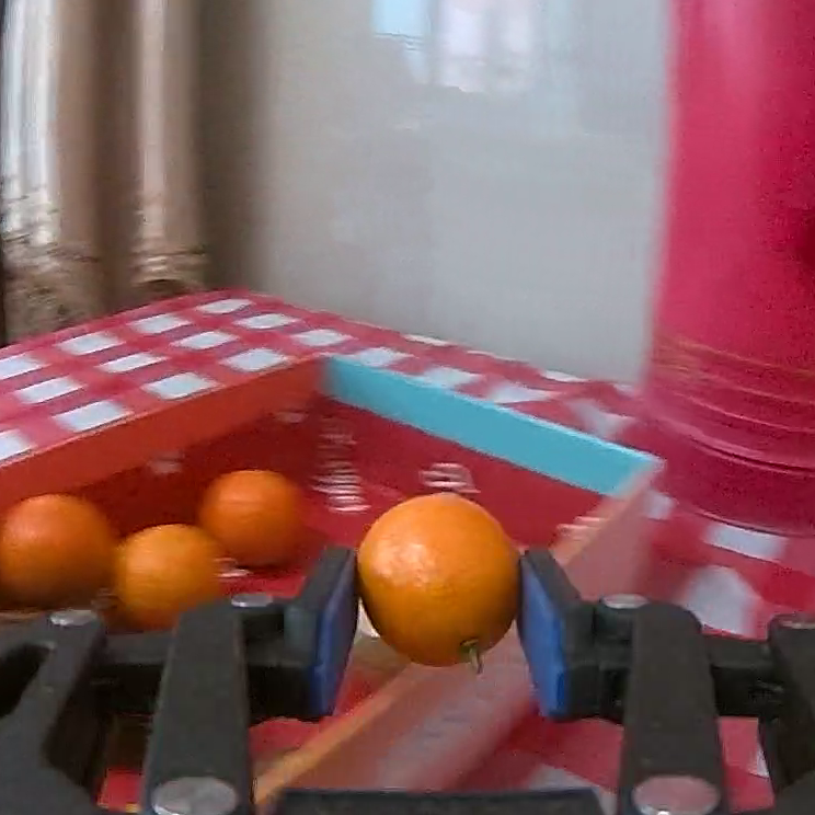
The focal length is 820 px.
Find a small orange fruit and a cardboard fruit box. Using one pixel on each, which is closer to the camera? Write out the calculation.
Small orange fruit: pixel (437, 571), depth ≈ 12.3 cm
Cardboard fruit box: pixel (364, 438), depth ≈ 36.9 cm
Comparison: 12.3 < 36.9
Closer to the camera: small orange fruit
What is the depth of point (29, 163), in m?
0.654
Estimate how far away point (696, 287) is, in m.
0.350
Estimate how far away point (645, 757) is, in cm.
6.3
